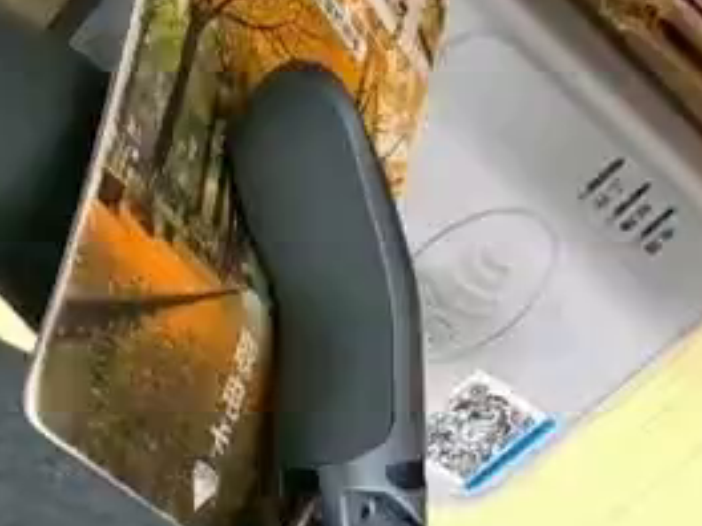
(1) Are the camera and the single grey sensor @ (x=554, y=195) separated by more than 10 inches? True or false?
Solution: false
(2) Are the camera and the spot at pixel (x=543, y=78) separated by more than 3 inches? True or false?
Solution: true
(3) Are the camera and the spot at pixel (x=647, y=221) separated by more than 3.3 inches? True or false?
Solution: true
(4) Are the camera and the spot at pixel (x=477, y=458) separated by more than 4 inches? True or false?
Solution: true
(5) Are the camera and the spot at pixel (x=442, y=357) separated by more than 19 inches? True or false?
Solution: false
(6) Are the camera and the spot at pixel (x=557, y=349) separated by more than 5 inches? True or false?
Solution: true
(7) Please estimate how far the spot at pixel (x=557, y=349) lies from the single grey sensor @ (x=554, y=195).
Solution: 1.2 inches
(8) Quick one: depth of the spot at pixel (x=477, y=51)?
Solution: 6.8 inches
